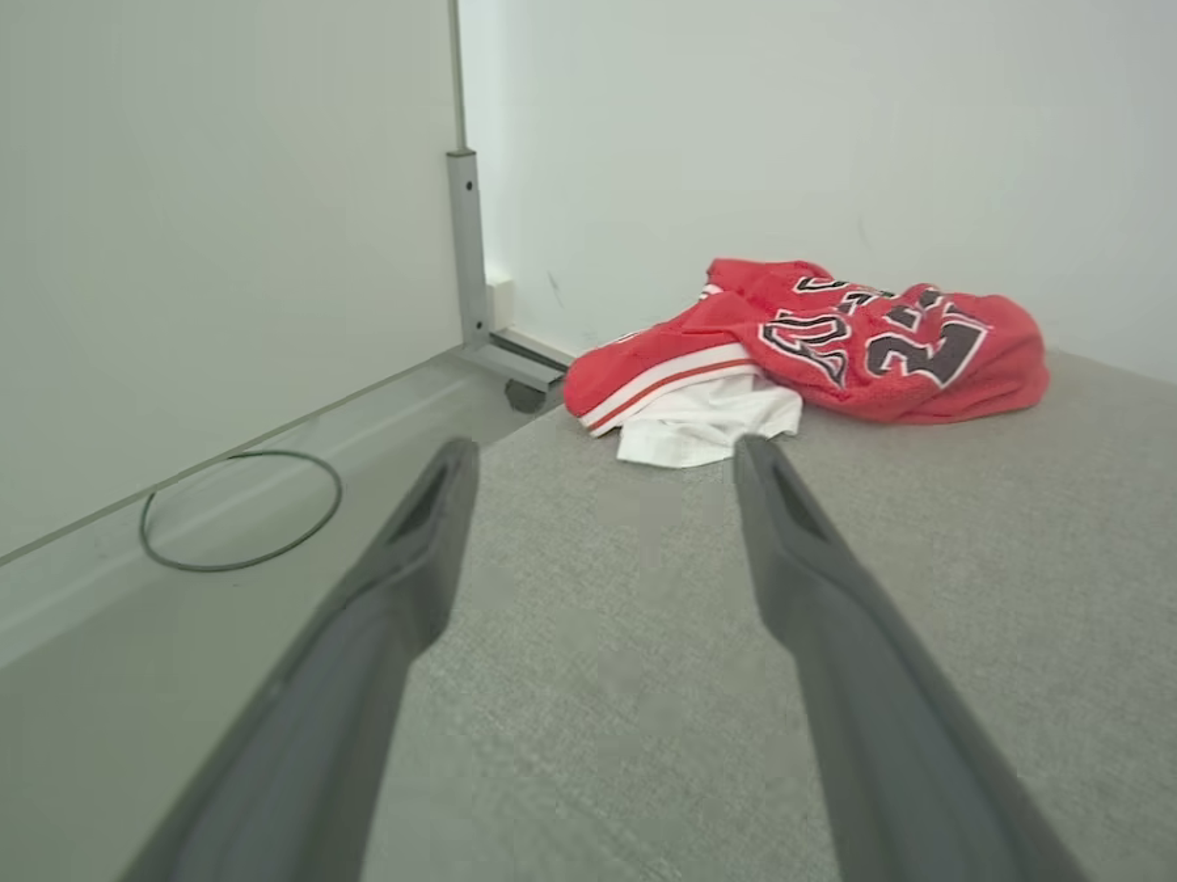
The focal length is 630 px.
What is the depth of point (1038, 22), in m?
0.526
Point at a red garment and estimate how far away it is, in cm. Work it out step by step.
Position in the image: (927, 355)
Edge pixels: (596, 349), (1040, 334)
Size in the image = sqrt((1040 - 596)^2 + (349 - 334)^2) = 444 px
Actual size ≈ 25.2 cm
Depth = focal length * actual size / size in the image = 630 * 25.2 / 444 = 35.8 cm
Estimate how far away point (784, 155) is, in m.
0.696
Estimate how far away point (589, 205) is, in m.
0.870
